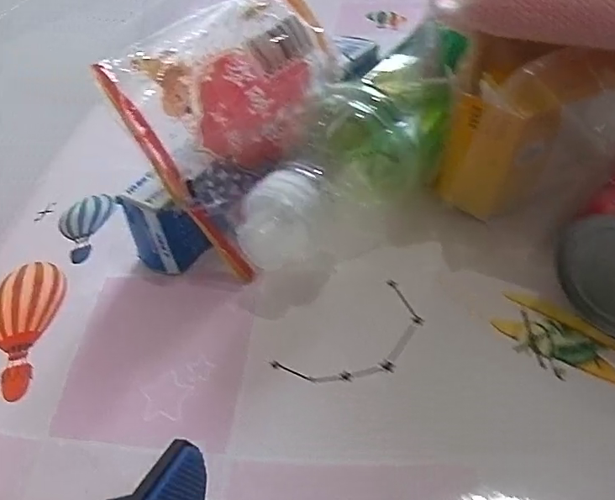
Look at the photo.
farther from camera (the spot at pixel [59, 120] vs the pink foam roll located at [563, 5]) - the spot at pixel [59, 120]
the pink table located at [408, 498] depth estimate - 17.0 cm
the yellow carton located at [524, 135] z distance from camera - 21.3 cm
